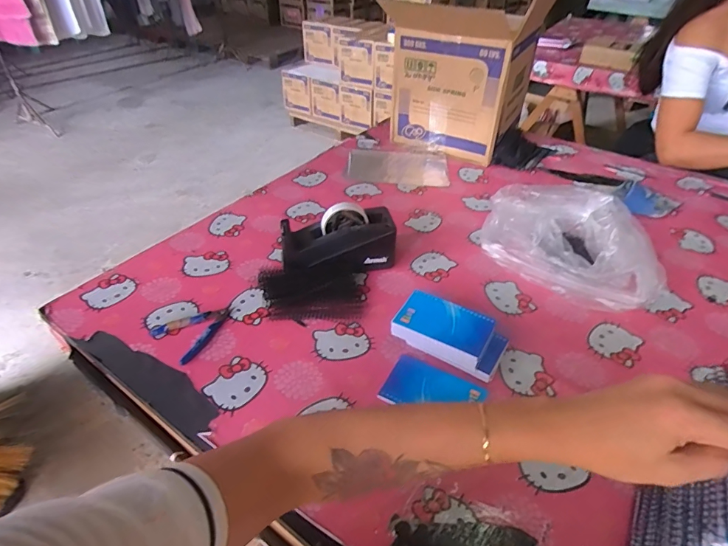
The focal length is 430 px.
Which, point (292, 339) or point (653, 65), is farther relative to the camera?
point (653, 65)

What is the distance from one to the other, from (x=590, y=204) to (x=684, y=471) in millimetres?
657

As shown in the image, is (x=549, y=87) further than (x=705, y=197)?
Yes

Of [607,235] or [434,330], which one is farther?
[607,235]

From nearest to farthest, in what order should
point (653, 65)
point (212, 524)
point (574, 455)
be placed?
point (212, 524) < point (574, 455) < point (653, 65)

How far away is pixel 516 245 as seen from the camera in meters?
0.814

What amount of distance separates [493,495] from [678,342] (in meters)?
0.427

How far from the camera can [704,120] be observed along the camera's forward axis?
112.4cm

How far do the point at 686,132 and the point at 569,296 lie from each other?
0.644m

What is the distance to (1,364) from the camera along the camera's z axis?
5.916 feet

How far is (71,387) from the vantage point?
1.714 m

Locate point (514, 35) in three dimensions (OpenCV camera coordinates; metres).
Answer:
(0.333, -0.526, 0.947)

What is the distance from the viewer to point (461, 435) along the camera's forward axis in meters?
0.341

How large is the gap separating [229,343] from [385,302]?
265mm

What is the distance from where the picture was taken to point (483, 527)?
468 mm

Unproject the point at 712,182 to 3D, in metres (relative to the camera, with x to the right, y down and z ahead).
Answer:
(0.909, -0.236, 1.115)

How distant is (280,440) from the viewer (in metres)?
0.343

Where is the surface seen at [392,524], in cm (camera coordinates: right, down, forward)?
(3.1, 27.6, 47.0)

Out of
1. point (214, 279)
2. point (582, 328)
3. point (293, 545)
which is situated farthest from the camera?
point (214, 279)

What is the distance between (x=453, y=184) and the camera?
42.30 inches

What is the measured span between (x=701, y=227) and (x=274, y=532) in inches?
40.54

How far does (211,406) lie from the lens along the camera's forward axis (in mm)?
580

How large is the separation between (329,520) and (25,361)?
194.0cm
